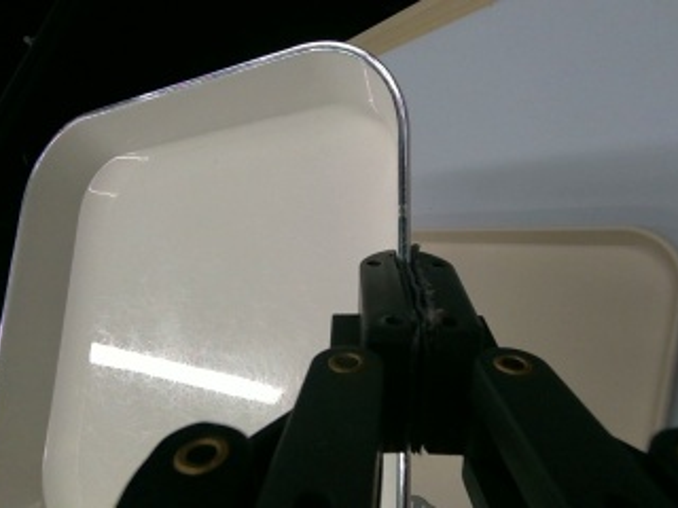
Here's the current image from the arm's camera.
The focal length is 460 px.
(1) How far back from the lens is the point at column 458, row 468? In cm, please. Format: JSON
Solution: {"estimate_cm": 26.0}
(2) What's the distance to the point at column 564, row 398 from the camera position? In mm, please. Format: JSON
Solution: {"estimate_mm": 62}
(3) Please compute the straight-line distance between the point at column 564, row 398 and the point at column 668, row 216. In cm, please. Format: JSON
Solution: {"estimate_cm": 21.7}
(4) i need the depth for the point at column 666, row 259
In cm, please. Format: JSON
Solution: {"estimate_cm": 21.4}
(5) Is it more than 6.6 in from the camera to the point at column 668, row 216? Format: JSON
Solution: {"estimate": true}
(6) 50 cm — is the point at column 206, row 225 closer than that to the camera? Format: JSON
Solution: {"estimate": true}
